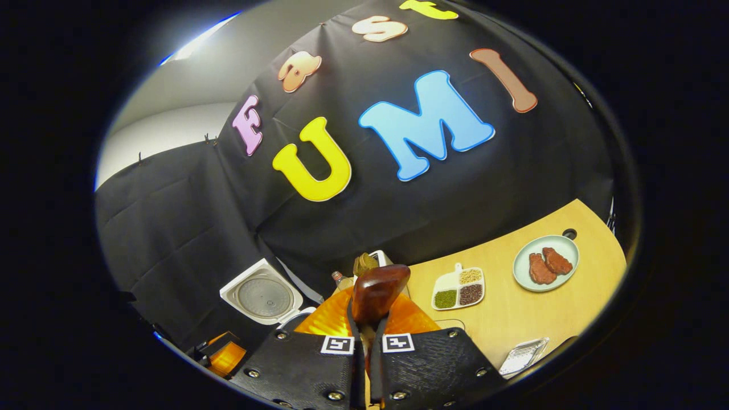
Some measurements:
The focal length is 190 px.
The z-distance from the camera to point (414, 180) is 22.0 inches.
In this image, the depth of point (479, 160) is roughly 17.9 inches.
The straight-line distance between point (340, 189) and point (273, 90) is 24.4 inches.
